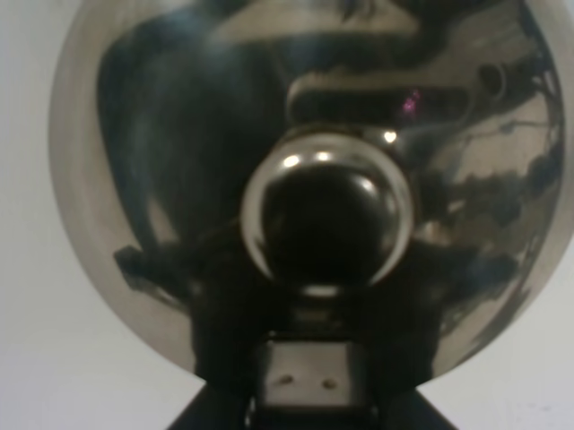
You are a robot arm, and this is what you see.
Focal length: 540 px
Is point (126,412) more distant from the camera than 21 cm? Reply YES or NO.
YES
